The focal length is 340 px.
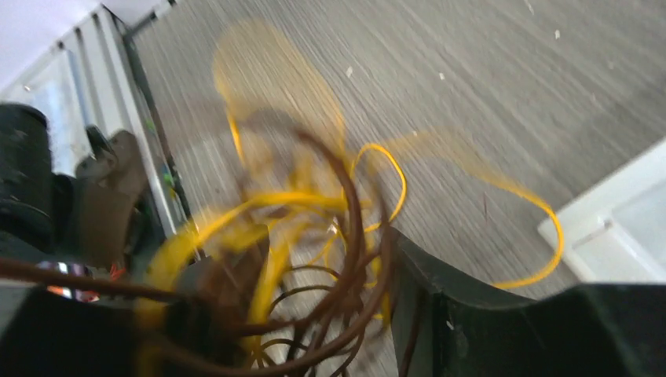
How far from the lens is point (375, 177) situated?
0.752ft

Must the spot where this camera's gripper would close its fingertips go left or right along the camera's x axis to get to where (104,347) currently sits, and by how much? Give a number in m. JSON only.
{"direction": "left", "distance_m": 0.029}

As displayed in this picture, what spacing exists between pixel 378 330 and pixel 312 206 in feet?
0.286

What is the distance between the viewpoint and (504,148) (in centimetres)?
20.5

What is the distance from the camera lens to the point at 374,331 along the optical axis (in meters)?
0.201

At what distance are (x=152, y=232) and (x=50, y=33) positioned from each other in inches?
13.38

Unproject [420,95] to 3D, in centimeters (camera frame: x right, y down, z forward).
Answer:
(6.4, -6.8, 23.5)

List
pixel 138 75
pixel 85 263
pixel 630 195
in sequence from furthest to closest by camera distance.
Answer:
pixel 138 75 → pixel 85 263 → pixel 630 195

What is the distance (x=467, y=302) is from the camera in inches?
2.54

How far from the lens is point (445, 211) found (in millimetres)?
206

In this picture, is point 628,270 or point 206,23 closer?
point 628,270

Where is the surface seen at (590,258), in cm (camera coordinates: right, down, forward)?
(11.2, 2.8, 14.4)

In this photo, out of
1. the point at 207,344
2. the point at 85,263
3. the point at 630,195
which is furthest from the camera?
the point at 85,263

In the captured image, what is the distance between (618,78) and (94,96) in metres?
0.461

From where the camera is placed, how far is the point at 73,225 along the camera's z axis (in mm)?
227

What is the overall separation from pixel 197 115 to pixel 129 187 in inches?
3.41

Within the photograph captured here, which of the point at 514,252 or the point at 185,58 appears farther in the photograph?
the point at 185,58

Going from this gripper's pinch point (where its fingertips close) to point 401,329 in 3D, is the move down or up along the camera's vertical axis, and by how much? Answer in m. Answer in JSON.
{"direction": "down", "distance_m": 0.026}

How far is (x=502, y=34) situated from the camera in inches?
8.94

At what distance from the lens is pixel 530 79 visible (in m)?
0.212

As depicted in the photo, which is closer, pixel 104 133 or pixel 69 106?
pixel 104 133

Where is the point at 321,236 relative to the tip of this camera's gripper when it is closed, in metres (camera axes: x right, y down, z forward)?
(-0.002, 0.012, 0.079)

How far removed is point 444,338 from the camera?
0.070m

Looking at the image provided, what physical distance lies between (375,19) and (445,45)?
64mm

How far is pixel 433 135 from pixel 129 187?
0.257 m

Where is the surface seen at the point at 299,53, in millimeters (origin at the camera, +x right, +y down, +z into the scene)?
(-25, -117, 285)

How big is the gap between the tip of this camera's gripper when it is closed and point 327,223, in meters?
0.079
